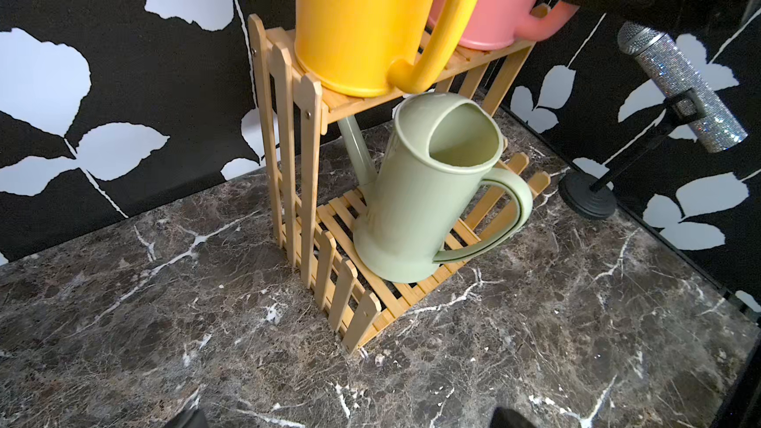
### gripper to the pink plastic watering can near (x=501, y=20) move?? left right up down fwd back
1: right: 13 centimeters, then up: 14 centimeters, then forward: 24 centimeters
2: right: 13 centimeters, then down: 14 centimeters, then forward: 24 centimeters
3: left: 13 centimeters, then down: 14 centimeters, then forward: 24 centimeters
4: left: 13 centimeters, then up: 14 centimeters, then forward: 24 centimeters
1: right: 13 centimeters, then up: 14 centimeters, then forward: 24 centimeters

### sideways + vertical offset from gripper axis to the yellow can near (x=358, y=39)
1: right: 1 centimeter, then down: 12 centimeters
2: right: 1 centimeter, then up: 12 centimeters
2: right: 1 centimeter, then up: 12 centimeters

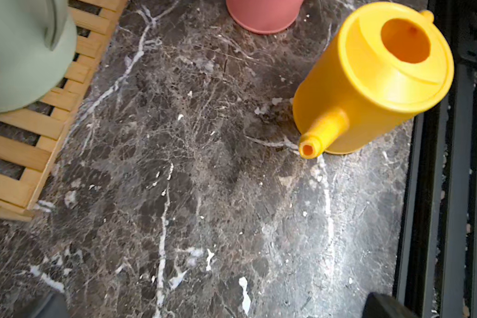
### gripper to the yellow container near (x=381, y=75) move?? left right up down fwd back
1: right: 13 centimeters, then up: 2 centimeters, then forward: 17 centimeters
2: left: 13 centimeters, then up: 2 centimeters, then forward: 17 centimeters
1: right: 13 centimeters, then up: 2 centimeters, then forward: 17 centimeters

